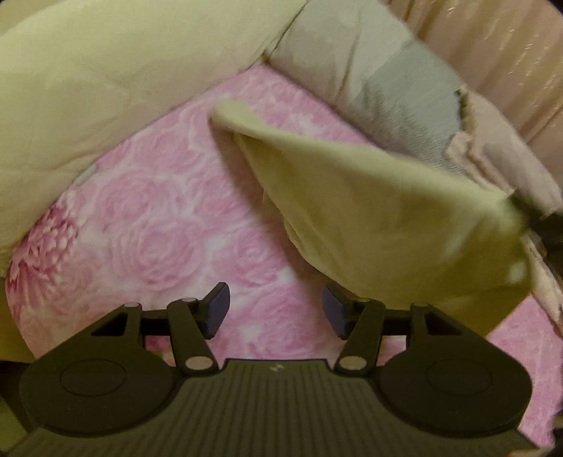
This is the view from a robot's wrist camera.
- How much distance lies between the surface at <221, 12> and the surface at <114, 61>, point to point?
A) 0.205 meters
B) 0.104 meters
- A)
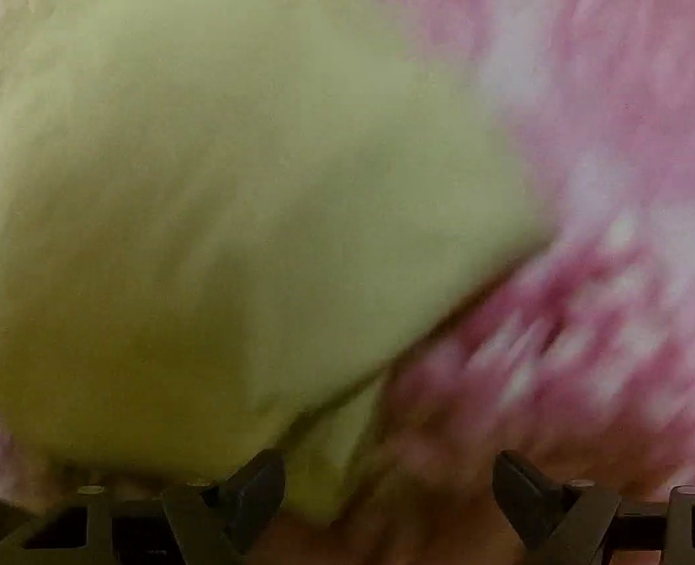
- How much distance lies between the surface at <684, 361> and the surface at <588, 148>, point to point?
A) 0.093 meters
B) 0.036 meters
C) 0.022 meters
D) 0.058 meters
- A)
